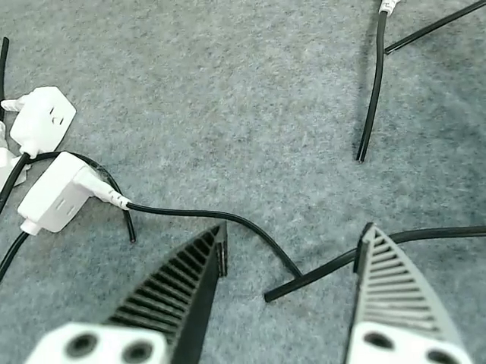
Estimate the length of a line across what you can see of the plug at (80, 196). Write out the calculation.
True size ≈ 4.7 cm
Edges: (51, 231), (98, 176)
Apparent size = √((98 − 51)² + (231 − 176)²) = 72 px
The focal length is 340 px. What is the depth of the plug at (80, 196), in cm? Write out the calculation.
Depth = focal length × true size / apparent size = 340 × 4.7 / 72 = 22.2 cm
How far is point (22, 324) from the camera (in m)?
0.211
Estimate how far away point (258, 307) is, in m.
0.188
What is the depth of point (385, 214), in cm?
19.7
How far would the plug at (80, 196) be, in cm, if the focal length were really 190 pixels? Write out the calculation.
Depth = focal length × true size / apparent size = 190 × 4.7 / 72 = 12.4 cm
